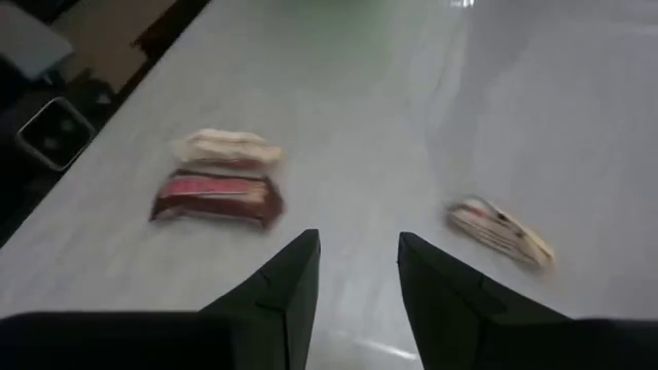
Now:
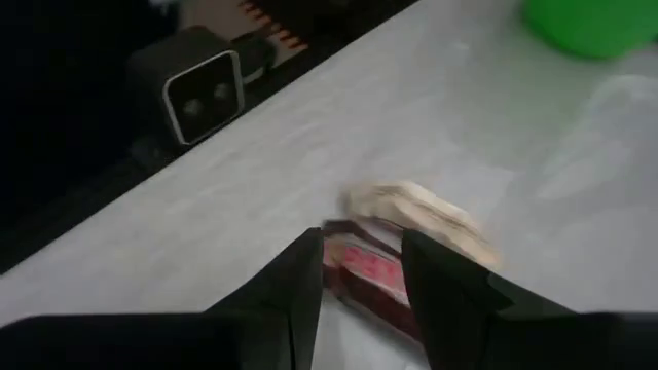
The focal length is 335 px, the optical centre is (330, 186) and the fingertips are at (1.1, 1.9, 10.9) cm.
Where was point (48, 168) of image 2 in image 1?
out of view
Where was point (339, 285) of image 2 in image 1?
[173, 205]
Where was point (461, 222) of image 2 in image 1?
[246, 140]
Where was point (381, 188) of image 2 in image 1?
[191, 140]
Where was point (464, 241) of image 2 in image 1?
[252, 150]
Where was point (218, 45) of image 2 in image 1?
[46, 98]
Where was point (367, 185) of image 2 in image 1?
[183, 142]
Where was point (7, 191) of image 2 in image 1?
out of view
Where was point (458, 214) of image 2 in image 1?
[243, 136]
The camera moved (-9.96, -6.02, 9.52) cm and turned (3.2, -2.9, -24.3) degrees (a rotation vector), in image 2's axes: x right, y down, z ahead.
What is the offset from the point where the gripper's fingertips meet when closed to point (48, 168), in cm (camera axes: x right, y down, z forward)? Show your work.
In image 1: out of view, so can't triangulate
Depth by eye ≈ 15.9 cm
Right of the camera ≈ -13.6 cm
Down from the camera ≈ -0.9 cm
Offset = (right, down, depth) - fingertips = (-13.6, -0.9, 15.9) - (1.1, 1.9, 10.9) = (-14.7, -2.8, 5.0) cm
Would closing now pinch that exact spot? no
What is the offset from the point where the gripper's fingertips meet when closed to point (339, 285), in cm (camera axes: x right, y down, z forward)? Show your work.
In image 1: (173, 205)
Lens distortion: small
With the camera's turn undone = (173, 205) rotated by (-3.2, 2.9, 24.3) degrees = (195, 161)
Shift in x = 195 - 339 = -144 px
Pixels from centre = 195 - 330 = -135 px
Depth = (focal length · move right - pixels from centre · move ahead) / shift = (335 · (-9.96) - (-135) · 9.52) / (-144) = (-3336.6 - (-1285.2)) / (-144) = -2051.4 / (-144) = 14.2 cm
Right of the camera = (x - centre x) · depth / focal length = (339 - 330) · 14.2 / 335 = 0.4 cm
Down from the camera = (y - centre y) · depth / focal length = (285 - 186) · 14.2 / 335 = 4.2 cm
Offset = (right, down, depth) - fingertips = (0.4, 4.2, 14.2) - (1.1, 1.9, 10.9) = (-0.7, 2.3, 3.3) cm
Would closing now pinch that exact spot? no
